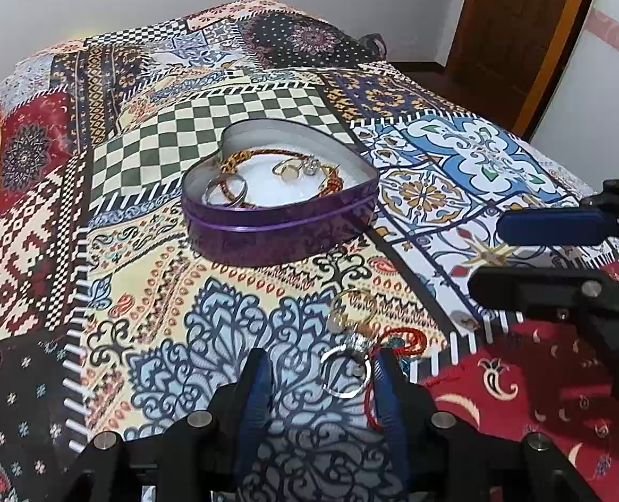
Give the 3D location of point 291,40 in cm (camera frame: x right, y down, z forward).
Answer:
(-4.1, -43.7, 57.2)

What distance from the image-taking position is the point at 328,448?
101 mm

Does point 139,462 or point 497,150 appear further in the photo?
point 497,150

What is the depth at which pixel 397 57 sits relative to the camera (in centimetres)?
174.6

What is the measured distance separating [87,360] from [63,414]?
0.031 m

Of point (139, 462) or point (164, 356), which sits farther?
point (164, 356)

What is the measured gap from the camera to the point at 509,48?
1311mm

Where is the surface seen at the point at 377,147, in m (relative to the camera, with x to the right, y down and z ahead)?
(0.052, -0.081, 0.241)

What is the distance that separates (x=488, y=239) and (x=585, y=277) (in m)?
0.097

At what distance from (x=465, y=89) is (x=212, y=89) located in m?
2.044

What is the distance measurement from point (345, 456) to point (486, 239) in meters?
0.140

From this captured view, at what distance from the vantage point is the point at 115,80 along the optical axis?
42.2 centimetres

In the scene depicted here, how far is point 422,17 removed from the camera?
154.1 cm

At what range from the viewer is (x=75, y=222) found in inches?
7.23

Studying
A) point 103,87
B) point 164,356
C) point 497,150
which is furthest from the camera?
point 103,87

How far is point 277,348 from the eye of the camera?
12.8 cm

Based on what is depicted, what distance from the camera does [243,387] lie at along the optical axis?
93 mm
